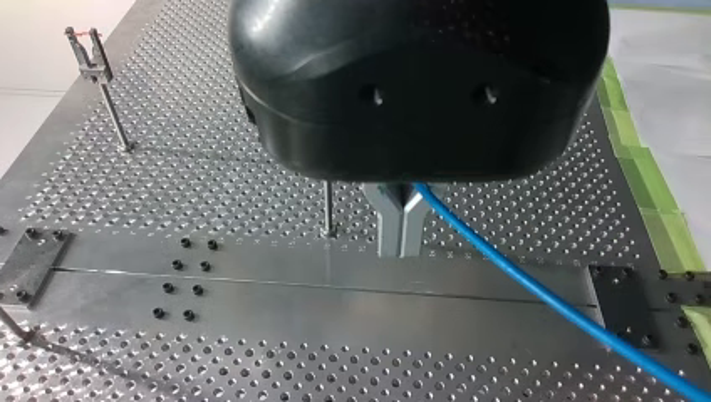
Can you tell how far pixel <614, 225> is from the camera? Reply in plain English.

The distance from the camera to pixel <614, 225> comes out to 61.4 cm.

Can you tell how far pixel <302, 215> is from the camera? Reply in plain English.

The distance from the camera to pixel <302, 215> comes out to 61.2 cm.

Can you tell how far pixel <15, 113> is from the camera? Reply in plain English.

The distance from the camera to pixel <15, 113> comes out to 179.3 cm.

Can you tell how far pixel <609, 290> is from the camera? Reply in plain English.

The distance from the camera to pixel <609, 290> comes out to 54.7 cm.

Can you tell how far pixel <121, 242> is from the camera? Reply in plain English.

The distance from the camera to pixel <121, 242> comes out to 57.6 cm.

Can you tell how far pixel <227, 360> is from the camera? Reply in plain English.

The distance from the camera to pixel <227, 360> comes out to 48.4 cm.

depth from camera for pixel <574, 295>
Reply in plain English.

Pixel <574, 295> sits 54.6 cm from the camera.

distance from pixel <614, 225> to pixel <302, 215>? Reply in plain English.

distance from pixel <614, 225> to pixel <302, 215> is roughly 37.5 cm

